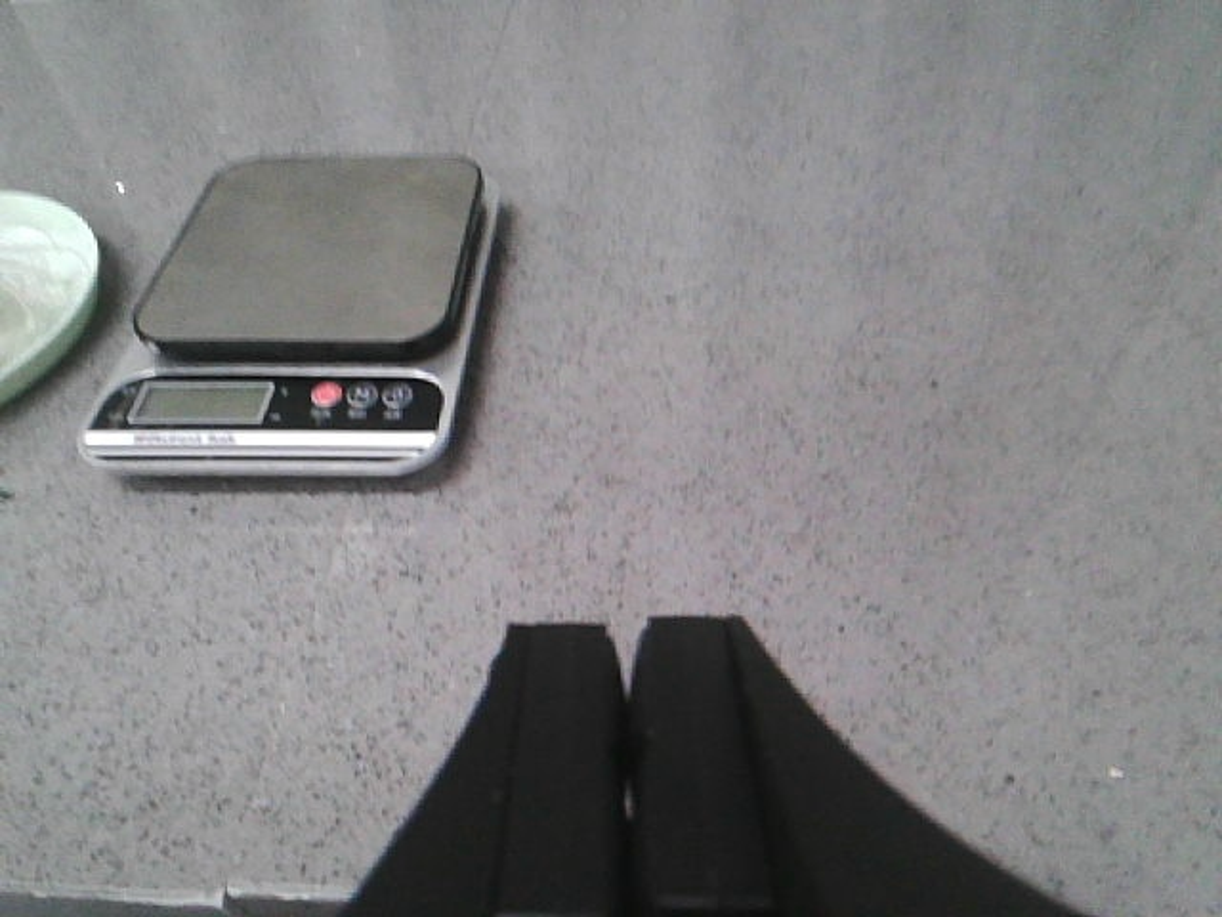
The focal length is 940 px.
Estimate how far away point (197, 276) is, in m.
0.42
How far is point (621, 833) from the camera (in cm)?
7.9
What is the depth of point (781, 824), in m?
0.08
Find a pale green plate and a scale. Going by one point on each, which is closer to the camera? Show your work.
Pale green plate: pixel (48, 247), depth ≈ 47.2 cm
Scale: pixel (308, 314), depth ≈ 39.9 cm
Compare the depths: 39.9 < 47.2
Closer: scale
